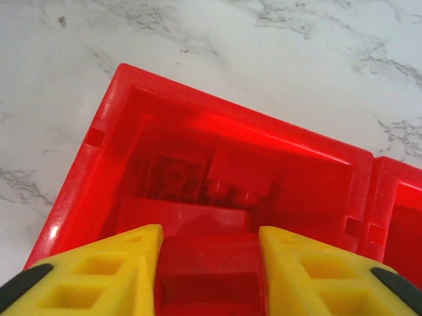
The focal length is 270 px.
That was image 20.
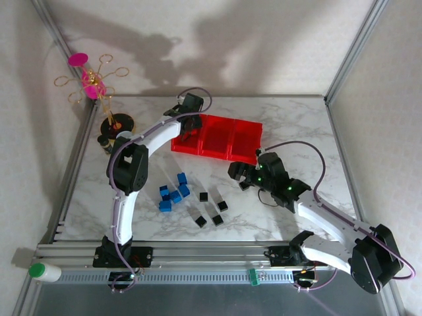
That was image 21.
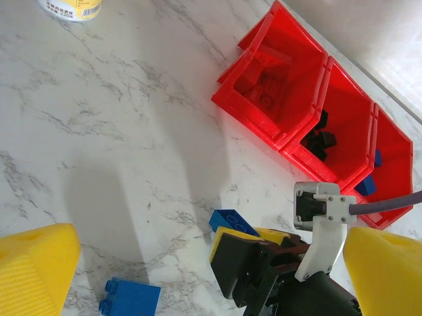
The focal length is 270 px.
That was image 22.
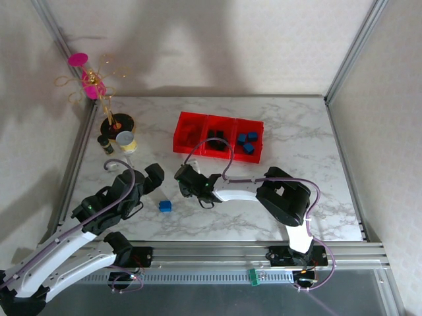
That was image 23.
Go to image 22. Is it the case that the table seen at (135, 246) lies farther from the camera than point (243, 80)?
no
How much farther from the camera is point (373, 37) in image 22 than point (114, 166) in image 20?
46.5 centimetres
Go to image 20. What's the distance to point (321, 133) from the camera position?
20.1 centimetres
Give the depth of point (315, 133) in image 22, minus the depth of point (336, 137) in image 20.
22.4 centimetres
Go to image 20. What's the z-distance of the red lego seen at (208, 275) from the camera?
8.9 centimetres
